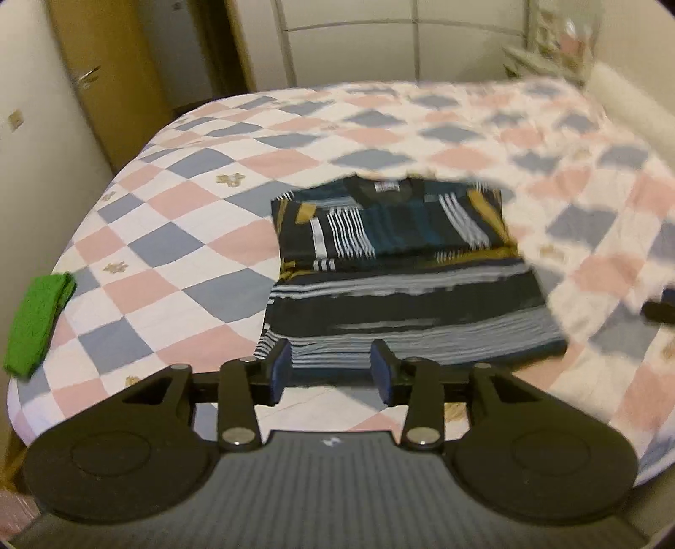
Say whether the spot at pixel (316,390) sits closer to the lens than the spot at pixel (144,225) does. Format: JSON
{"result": true}
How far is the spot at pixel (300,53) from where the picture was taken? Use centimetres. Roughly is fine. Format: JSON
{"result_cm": 180}
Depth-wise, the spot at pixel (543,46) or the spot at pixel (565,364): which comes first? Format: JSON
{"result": "spot at pixel (565,364)"}
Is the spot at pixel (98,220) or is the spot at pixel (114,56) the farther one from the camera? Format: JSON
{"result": "spot at pixel (114,56)"}
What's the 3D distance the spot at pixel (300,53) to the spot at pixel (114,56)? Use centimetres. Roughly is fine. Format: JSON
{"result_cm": 133}
